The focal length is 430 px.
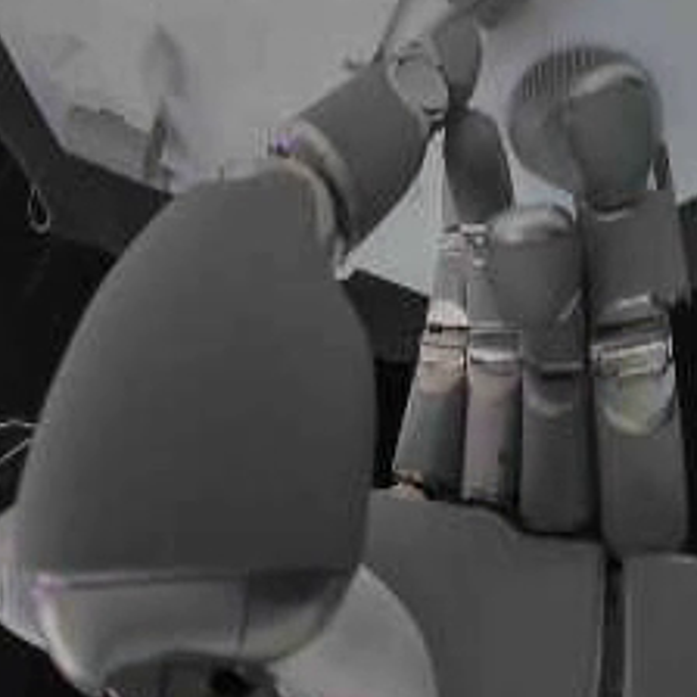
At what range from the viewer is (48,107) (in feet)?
0.774

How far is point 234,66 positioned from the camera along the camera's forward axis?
166 mm

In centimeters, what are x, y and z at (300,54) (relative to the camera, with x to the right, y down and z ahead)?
(-2.0, -9.0, 14.6)

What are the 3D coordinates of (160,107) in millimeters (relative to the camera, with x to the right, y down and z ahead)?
(-107, -103, 205)

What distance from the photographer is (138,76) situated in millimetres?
155

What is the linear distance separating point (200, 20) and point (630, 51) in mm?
165

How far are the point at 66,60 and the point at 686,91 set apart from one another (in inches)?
10.67

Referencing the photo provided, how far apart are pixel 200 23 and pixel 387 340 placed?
18.24 inches

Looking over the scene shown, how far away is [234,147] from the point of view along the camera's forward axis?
0.743 feet

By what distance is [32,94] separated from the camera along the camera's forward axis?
0.742 ft

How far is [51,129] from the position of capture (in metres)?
0.272

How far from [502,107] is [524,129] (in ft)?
0.051

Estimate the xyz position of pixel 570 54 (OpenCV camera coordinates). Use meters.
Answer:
(0.073, -0.075, 0.111)

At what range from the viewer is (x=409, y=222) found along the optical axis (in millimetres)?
255

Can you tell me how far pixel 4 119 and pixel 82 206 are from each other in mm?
152

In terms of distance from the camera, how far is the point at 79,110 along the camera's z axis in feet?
0.666

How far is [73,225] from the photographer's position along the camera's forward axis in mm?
509
